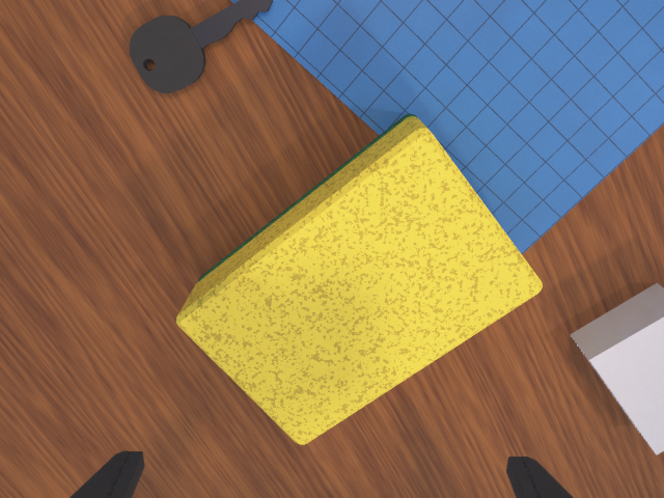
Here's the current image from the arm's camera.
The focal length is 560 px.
- the block at (660, 368) vs the sponge at (358, 284) farther: block
- camera proximity point (253, 441) vs point (42, 36): point (42, 36)
- deeper of point (185, 317) and point (165, 408): point (165, 408)
- the key at (184, 45) z distance from camera (metres): 0.190
- point (348, 14) z-depth (metres): 0.189
- dist the block at (660, 368) to the sponge at (358, 284) (metres): 0.125
- depth of point (268, 87) (metres): 0.199
